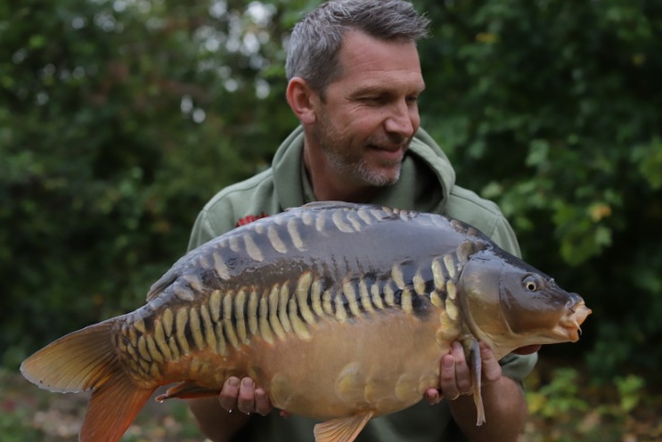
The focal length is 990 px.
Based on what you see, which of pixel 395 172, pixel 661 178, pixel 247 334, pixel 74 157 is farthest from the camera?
pixel 74 157

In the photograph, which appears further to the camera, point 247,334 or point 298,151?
point 298,151

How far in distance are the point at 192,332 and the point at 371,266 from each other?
38cm

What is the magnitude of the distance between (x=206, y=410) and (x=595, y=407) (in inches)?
190

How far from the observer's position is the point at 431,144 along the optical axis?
2.68m

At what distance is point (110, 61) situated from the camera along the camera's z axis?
934 centimetres

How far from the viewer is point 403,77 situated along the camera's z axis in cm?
230

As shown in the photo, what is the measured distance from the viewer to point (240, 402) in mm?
1991

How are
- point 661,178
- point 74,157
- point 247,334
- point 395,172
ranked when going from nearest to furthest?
point 247,334
point 395,172
point 661,178
point 74,157

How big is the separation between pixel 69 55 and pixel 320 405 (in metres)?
7.94

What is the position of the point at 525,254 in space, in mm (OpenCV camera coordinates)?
(1335, 230, 6842)

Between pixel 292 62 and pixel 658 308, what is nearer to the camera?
pixel 292 62

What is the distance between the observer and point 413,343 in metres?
1.89

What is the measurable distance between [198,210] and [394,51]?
22.0ft

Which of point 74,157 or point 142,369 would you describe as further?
point 74,157

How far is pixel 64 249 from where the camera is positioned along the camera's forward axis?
8886 mm

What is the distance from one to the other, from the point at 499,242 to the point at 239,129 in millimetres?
7041

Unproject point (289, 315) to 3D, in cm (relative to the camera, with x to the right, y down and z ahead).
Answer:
(-8, 18, 193)

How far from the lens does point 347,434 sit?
6.30ft

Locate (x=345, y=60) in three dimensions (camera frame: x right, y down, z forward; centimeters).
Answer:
(3, -39, 239)

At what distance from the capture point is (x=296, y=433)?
2.38 meters

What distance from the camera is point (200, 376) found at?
2.00 m

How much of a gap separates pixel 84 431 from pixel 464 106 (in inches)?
201
